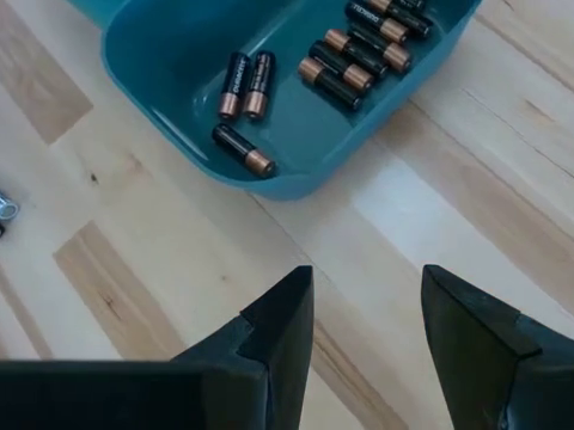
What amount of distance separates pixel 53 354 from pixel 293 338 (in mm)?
261

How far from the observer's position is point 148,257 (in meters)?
0.275

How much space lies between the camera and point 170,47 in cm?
25.2

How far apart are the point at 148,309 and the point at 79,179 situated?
0.376 ft

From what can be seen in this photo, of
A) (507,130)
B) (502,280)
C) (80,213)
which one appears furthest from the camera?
(80,213)

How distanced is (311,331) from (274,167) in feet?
0.584

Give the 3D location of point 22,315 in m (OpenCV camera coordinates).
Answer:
(-0.181, 0.070, 0.286)

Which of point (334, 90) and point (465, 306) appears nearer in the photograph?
point (465, 306)

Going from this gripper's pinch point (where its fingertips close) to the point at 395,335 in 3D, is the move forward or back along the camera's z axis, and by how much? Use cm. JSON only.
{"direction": "forward", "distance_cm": 11.7}

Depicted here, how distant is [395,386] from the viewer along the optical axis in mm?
217

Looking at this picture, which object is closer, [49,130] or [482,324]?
[482,324]

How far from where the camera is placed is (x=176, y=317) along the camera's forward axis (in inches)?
10.22

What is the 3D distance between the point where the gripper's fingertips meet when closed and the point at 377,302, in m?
0.132

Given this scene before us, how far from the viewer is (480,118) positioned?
24.3 centimetres

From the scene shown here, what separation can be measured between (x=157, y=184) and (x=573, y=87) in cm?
28.9

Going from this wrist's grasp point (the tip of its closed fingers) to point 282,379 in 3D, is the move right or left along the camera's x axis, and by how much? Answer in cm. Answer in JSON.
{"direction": "left", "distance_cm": 2.3}

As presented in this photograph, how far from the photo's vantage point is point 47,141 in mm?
319

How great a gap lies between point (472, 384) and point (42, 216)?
1.040 ft

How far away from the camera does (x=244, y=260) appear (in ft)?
0.846

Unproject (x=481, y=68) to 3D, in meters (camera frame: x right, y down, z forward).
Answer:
(0.132, -0.100, 0.251)

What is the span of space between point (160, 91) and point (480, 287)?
0.231 metres

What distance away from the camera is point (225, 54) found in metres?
0.283

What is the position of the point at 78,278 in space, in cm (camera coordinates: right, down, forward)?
(-14.3, 4.4, 28.3)

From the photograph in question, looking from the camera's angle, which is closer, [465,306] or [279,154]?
[465,306]

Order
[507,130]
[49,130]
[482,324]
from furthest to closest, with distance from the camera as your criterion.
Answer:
[49,130]
[507,130]
[482,324]

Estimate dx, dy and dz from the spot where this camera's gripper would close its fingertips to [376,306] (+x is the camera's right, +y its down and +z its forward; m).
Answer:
(0.032, 0.036, 0.123)

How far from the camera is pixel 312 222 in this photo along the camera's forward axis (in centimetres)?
25.3
